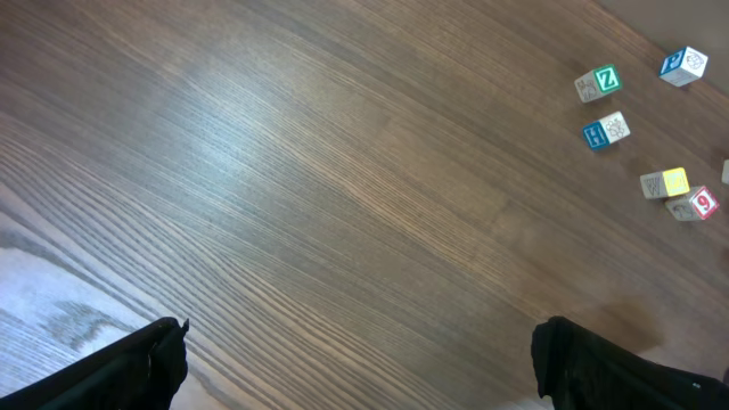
- Please estimate how far the point at x=314, y=139 lies from the point at x=144, y=144. I need it in metres.
- My estimate is 0.175m.
- depth of the point at x=314, y=139
I need it in metres.
- The point at x=314, y=139 sits about 0.403m away.
- Distance of the point at x=488, y=136 from the lens in metres?
- Roughly 0.432m.
- Estimate the true distance between the point at x=463, y=108 and the point at x=89, y=337. I need it in metres.
- Just about 0.458m.
